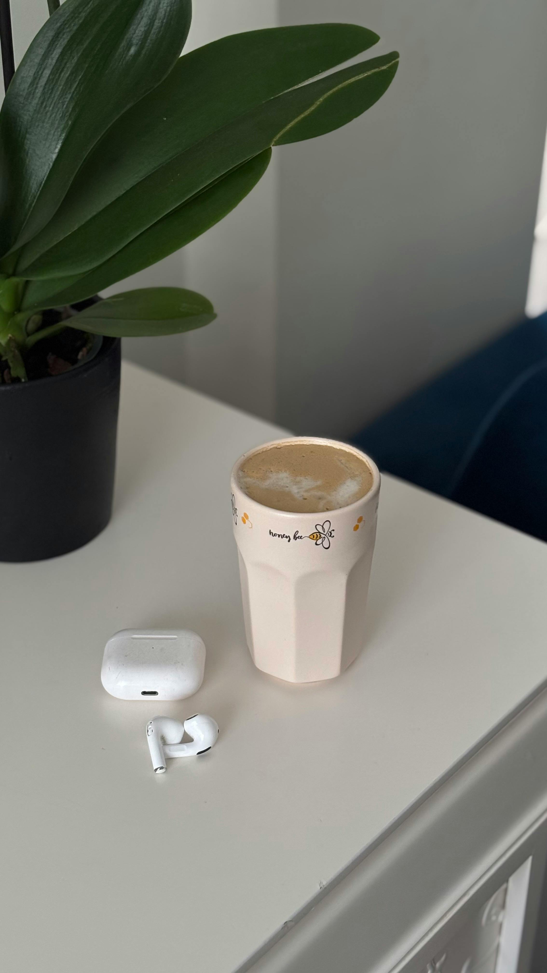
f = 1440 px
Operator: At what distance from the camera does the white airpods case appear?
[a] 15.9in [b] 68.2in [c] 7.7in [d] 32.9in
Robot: [d] 32.9in
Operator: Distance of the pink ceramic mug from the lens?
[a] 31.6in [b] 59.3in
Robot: [a] 31.6in
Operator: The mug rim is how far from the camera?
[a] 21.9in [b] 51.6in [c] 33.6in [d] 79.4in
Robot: [c] 33.6in
